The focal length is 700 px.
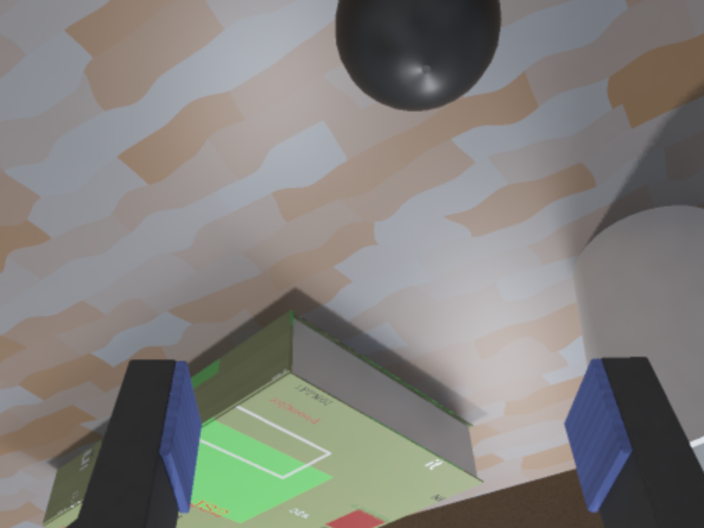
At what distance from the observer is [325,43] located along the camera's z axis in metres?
0.210

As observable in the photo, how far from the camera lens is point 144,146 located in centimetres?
23.3

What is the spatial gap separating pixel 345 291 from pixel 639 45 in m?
0.138

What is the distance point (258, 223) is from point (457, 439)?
6.34 inches

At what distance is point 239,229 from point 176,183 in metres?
0.030

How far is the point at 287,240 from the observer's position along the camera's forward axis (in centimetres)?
26.6

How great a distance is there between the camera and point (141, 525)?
9.8 cm

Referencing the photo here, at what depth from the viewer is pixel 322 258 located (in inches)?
10.77

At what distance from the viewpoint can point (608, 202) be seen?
0.259 meters

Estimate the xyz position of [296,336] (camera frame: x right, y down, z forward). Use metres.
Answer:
(-0.023, 0.030, 0.291)

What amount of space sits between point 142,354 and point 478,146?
0.573 feet

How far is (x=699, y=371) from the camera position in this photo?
205 millimetres

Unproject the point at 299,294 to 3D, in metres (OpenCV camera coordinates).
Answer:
(-0.022, 0.013, 0.288)

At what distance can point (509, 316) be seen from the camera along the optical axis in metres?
0.303
